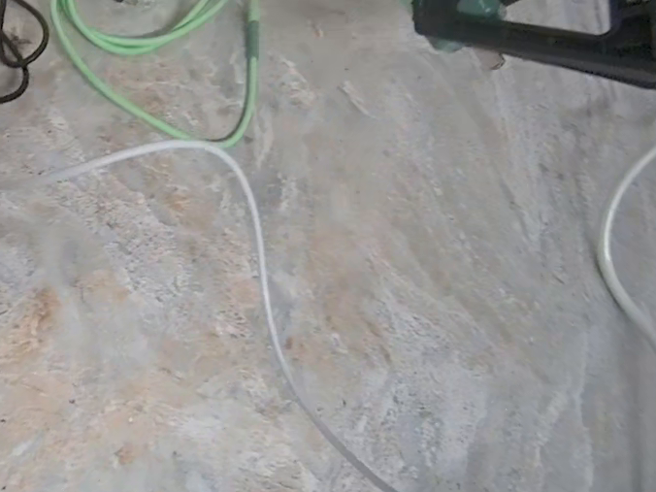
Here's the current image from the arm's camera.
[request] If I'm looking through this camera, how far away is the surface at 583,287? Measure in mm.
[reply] 457 millimeters
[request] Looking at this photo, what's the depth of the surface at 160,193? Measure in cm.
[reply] 29 centimeters
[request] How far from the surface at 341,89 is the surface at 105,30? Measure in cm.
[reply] 14 centimeters
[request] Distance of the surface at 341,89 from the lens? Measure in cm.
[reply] 38 centimeters
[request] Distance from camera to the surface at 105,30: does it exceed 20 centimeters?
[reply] yes
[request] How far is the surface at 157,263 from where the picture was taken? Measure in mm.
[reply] 284 millimeters
